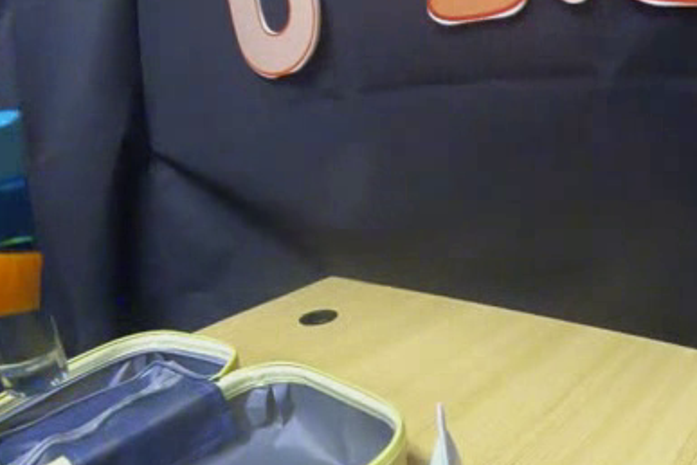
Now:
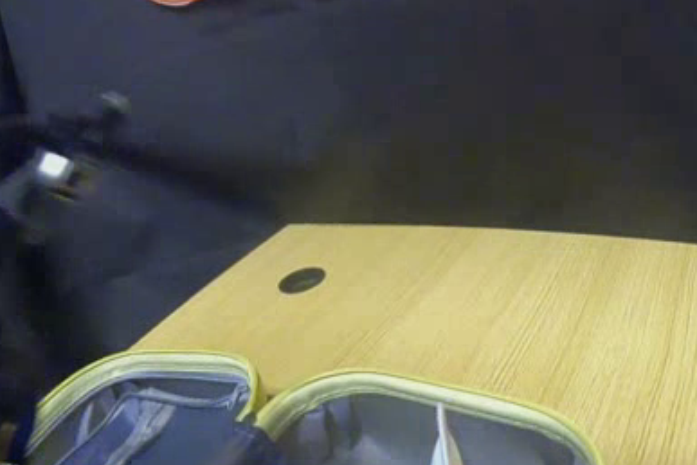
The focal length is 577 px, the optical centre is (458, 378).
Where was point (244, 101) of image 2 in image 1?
[306, 167]
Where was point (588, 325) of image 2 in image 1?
[503, 376]
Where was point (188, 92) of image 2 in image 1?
[268, 152]
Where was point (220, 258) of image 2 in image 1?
[270, 292]
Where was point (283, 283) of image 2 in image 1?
[304, 317]
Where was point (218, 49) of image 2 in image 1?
[292, 119]
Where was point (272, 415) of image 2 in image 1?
[229, 383]
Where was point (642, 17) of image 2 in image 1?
[578, 125]
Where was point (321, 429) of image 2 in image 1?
[263, 403]
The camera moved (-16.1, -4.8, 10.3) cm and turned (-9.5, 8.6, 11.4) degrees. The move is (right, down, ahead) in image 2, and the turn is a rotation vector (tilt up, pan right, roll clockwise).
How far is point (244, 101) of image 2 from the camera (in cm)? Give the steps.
In image 1: (306, 167)
Lens distortion: too large to triangulate
Estimated depth ≈ 55.3 cm
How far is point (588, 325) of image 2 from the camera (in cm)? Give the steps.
In image 1: (503, 376)
Lens distortion: too large to triangulate
Estimated depth ≈ 47.1 cm
